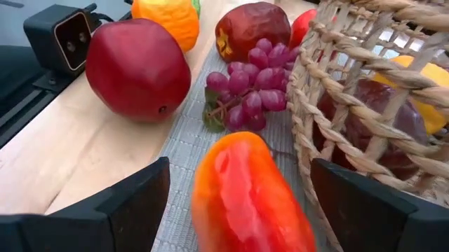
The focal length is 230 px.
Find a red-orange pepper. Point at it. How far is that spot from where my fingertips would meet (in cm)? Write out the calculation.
Where the fingertips would meet: at (244, 166), depth ≈ 10.9 cm
Red-orange pepper: at (248, 216), depth ≈ 10.7 cm
Forward = object depth − fingertip depth = 10.7 − 10.9 = -0.2 cm
Right of the fingertips ≈ 0.2 cm
Down from the fingertips ≈ 2.3 cm
Distance = √(forward² + right² + down²) = √((-0.2)² + 0.2² + 2.3²) = 2.3 cm
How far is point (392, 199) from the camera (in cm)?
6.6
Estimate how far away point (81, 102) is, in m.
0.204
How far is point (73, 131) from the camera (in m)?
0.184
